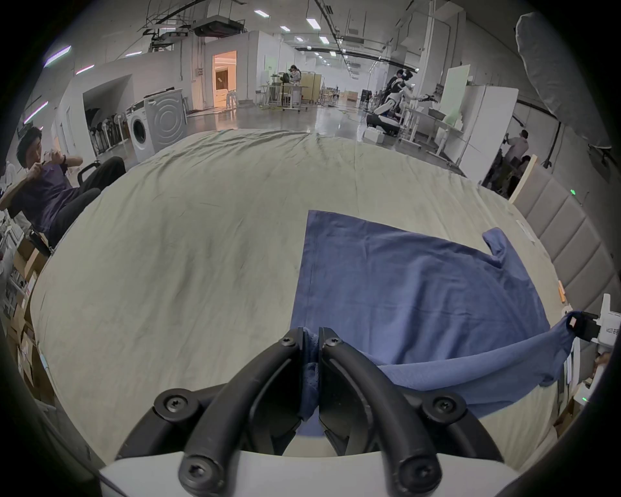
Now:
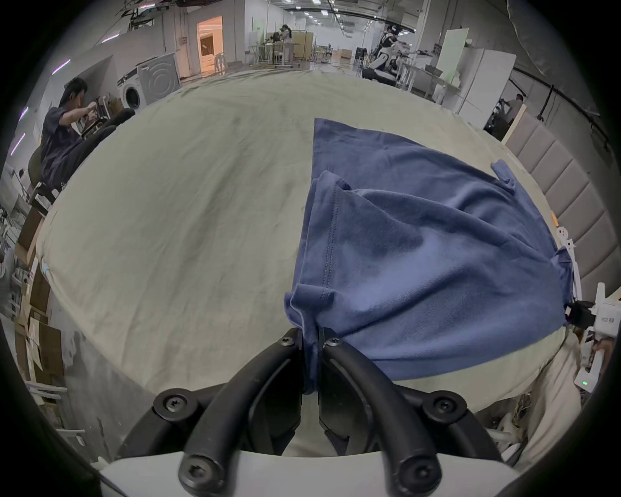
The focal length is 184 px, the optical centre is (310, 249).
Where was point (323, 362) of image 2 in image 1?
on the gripper
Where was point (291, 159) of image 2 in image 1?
hidden
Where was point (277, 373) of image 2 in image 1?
on the gripper
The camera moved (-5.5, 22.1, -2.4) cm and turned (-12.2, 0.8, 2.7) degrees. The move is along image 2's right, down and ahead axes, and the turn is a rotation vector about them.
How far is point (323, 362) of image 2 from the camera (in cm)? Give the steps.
In image 1: it moves with the camera, so can't triangulate
Estimated depth ~ 8.0 cm
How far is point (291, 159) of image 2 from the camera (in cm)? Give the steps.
In image 1: hidden, so can't triangulate
Estimated depth ~ 18.9 cm
